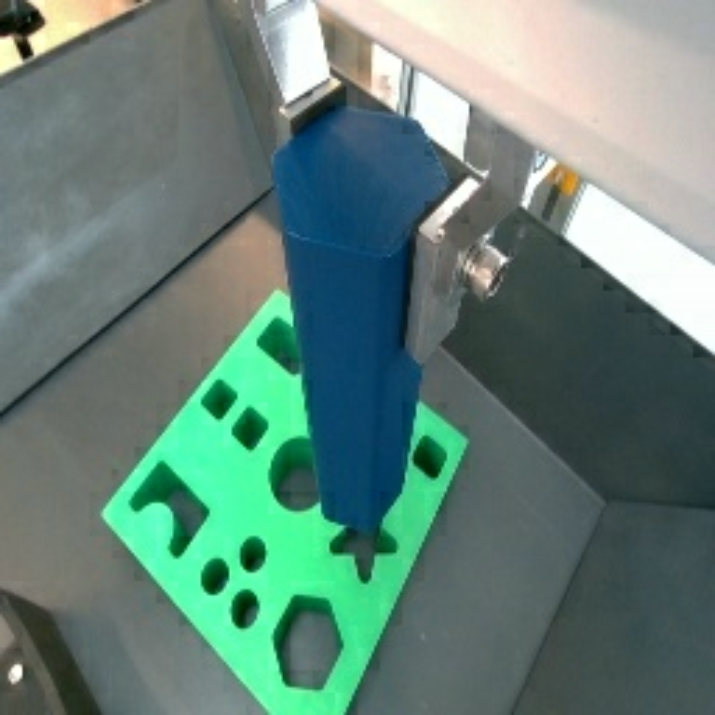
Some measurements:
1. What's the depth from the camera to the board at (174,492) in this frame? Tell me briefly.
The camera is 41.4 cm from the board at (174,492).
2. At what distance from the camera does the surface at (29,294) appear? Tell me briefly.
It's 45.9 cm away.
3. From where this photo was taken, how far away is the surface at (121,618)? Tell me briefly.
That's 37.5 cm.
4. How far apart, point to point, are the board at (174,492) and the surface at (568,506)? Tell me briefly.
Best guess: 38.6 cm.
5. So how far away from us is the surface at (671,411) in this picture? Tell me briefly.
The camera is 35.8 cm from the surface at (671,411).
